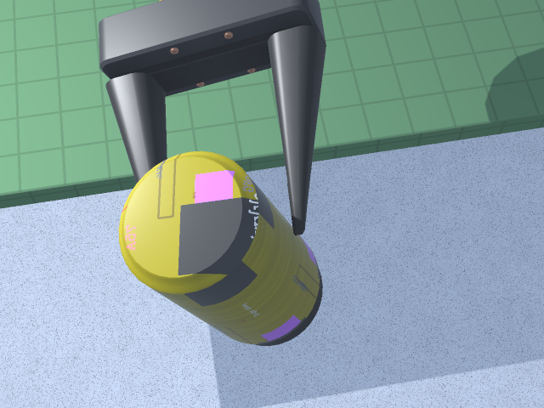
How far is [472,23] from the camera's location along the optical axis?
0.958 metres

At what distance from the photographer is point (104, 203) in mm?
1669

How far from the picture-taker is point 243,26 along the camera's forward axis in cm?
48.6

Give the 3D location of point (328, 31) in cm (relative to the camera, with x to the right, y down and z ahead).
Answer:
(6.3, -19.4, 95.4)

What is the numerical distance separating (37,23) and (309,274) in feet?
2.026

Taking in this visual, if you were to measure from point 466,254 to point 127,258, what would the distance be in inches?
50.61

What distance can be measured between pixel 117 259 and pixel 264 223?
49.10 inches

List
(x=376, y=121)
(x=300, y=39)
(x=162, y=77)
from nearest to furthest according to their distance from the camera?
1. (x=300, y=39)
2. (x=162, y=77)
3. (x=376, y=121)

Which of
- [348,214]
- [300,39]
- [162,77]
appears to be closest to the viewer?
[300,39]

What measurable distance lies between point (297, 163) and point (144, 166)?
91 millimetres

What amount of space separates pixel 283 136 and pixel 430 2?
1.867ft

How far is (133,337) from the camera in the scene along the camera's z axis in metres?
1.539

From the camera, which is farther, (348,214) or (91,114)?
(348,214)

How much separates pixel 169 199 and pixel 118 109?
11.8cm

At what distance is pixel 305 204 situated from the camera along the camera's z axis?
0.457 metres

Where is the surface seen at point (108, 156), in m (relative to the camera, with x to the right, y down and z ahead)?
(-0.169, -0.049, 0.878)

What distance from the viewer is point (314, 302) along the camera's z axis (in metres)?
0.485

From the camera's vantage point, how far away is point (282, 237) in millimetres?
428

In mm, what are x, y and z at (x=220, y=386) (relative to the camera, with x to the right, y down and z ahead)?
(-90, 321, 1495)

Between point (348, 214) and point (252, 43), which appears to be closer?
point (252, 43)

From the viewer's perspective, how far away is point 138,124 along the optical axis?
1.626 ft

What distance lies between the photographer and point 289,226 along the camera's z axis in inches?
17.84
